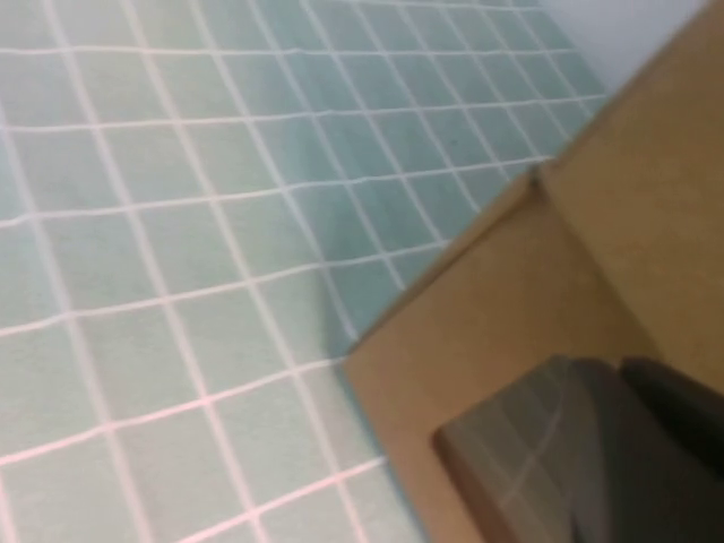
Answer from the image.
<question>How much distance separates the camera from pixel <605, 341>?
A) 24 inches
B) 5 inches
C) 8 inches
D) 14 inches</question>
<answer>C)</answer>
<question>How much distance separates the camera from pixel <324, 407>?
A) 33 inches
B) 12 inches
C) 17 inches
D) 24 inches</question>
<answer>B)</answer>
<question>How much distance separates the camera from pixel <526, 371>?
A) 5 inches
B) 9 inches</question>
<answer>B)</answer>
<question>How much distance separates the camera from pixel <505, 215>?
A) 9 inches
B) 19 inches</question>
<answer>A)</answer>
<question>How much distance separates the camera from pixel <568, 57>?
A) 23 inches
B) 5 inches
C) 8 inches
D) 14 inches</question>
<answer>A)</answer>
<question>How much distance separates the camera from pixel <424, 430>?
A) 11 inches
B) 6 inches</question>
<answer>A)</answer>
